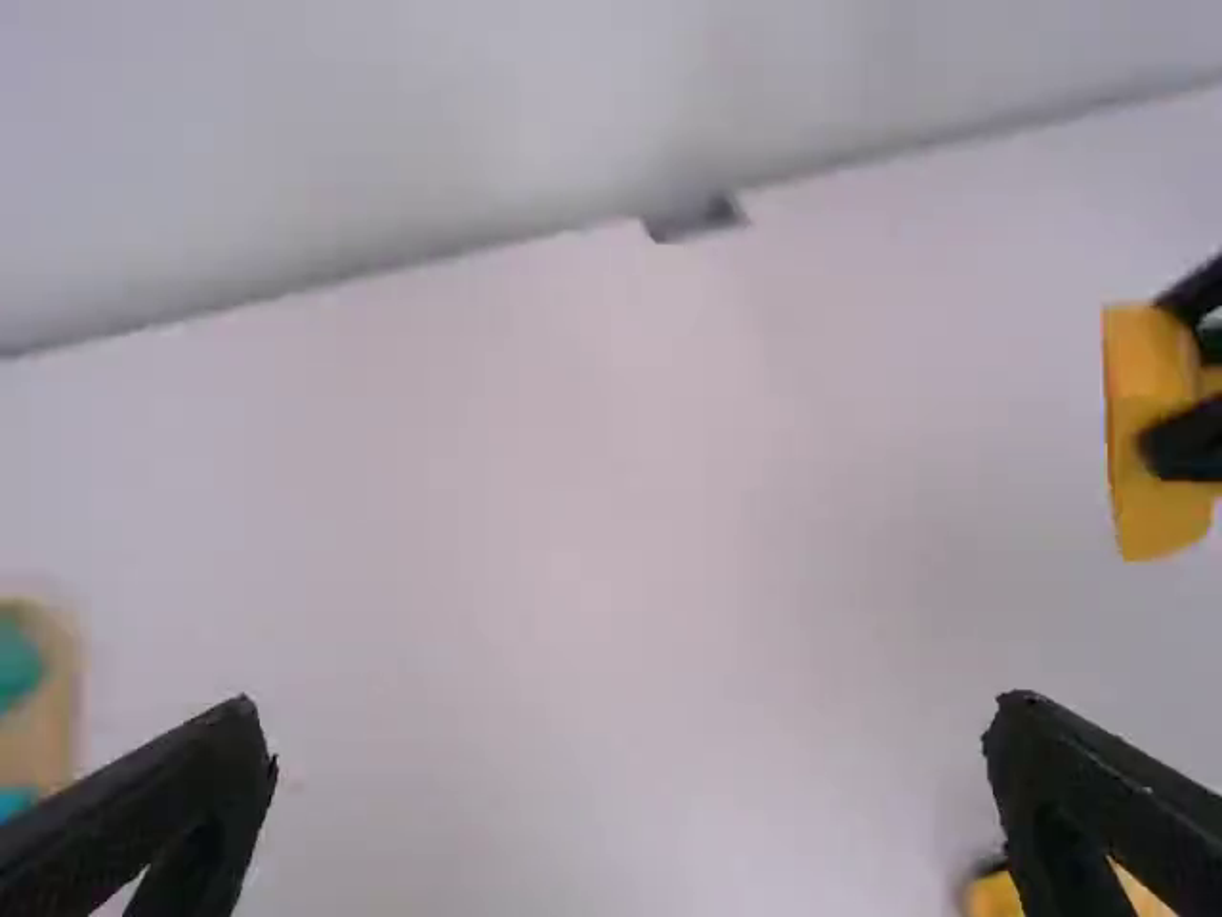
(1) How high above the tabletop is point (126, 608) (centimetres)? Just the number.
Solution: 0.0
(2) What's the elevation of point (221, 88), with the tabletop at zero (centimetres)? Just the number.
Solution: 9.9
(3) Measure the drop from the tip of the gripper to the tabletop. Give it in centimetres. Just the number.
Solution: 21.3
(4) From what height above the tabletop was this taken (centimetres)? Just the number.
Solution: 31.2
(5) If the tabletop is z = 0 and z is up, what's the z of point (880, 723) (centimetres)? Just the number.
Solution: 0.0
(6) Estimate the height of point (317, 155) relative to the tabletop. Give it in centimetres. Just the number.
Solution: 5.6
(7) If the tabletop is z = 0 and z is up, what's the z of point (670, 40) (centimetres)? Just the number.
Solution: 8.3
